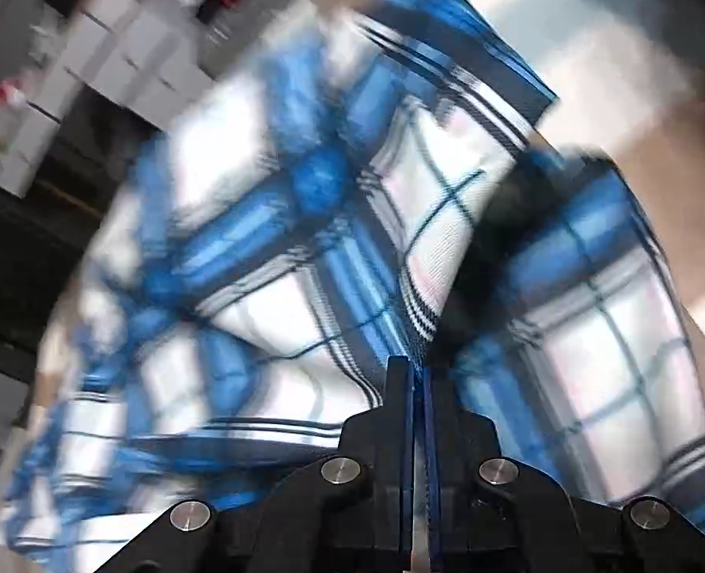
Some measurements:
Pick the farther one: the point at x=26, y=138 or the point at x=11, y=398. The point at x=11, y=398.
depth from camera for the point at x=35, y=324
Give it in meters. 1.9m.
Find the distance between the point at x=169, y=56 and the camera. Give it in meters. 1.3m.
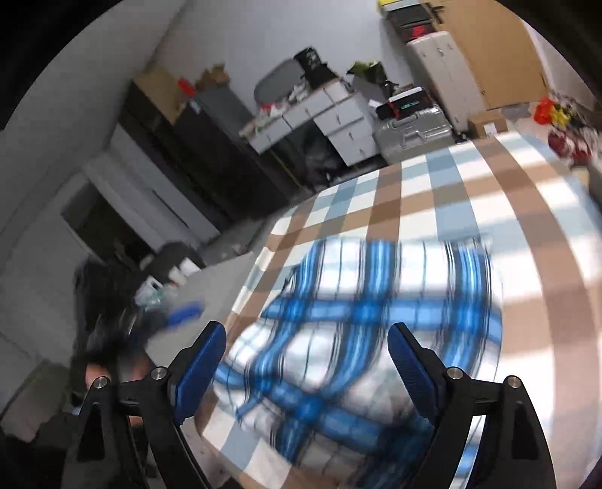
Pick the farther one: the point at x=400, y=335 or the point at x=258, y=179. The point at x=258, y=179.
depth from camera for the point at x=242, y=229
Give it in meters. 2.3m.
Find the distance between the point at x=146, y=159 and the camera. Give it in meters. 2.1m.
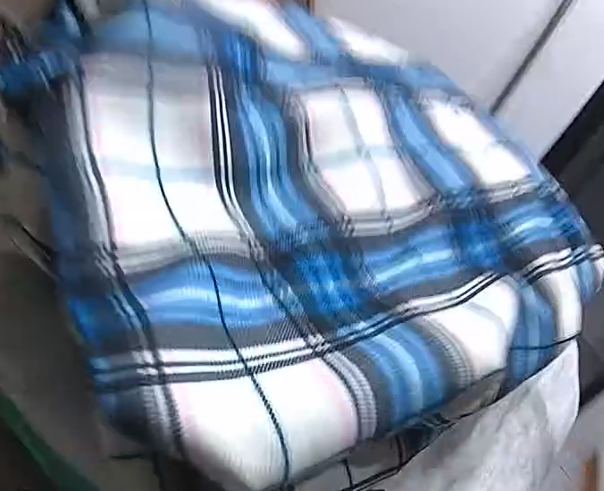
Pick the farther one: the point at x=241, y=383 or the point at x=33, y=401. The point at x=33, y=401.
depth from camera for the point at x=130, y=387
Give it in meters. 0.1m.
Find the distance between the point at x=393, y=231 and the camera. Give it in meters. 0.2m.
